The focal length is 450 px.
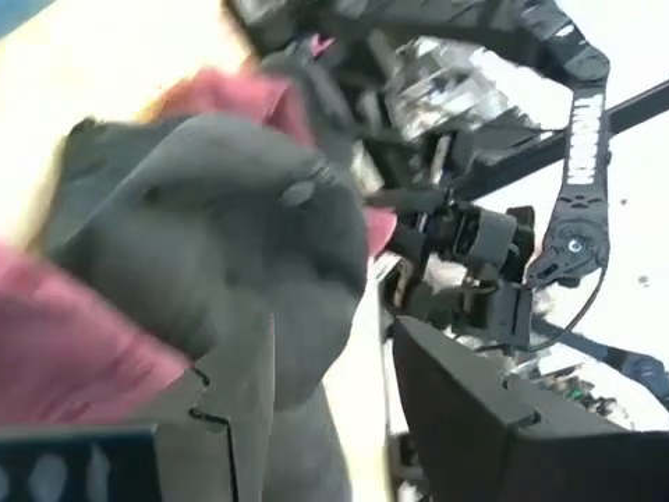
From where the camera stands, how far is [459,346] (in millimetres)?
89

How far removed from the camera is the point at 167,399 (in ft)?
0.20

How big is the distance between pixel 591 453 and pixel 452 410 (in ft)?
0.10

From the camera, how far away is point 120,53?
243mm

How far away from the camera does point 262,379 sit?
8.1 centimetres

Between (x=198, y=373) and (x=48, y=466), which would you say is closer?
(x=48, y=466)

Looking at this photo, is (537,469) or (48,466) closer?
(48,466)

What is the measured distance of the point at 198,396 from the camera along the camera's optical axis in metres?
0.06

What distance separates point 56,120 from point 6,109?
0.85 inches

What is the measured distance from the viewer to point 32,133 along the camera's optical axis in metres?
0.17

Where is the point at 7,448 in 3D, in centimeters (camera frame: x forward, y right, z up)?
(3.3, -2.5, -1.5)

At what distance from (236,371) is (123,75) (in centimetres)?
22.6

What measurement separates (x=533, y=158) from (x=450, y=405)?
0.66m

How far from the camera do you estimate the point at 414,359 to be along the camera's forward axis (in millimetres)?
92

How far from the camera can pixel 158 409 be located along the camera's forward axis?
0.195 feet

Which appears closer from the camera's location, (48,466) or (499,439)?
(48,466)

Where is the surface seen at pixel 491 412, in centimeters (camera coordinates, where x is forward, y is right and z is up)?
(6.5, 2.2, -2.3)
